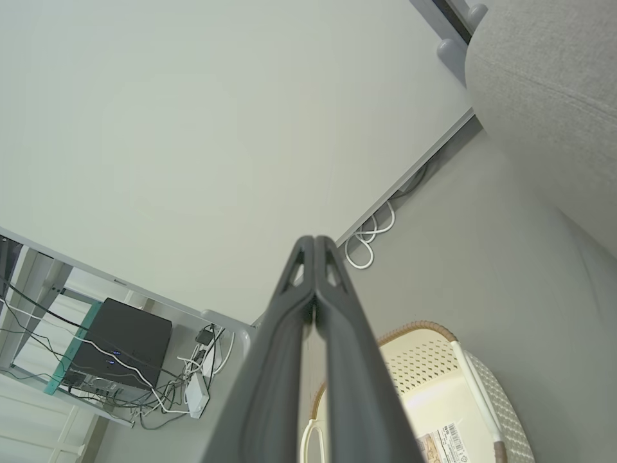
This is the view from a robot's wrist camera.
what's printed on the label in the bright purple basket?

the basket isn't purple, it's cream with a tan rim, and the label in it has a barcode.

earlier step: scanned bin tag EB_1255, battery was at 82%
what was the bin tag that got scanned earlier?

the bin tag scanned was EB_1255.

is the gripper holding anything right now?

no, its fingers are closed together with nothing between them.

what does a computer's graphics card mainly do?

renders images for the display

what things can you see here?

basket, cables, black box, big white panel, grey padded thing

Hey, which is nearer the camera, the black box at (x=120, y=341) or point (x=49, y=132)?

Point (x=49, y=132).

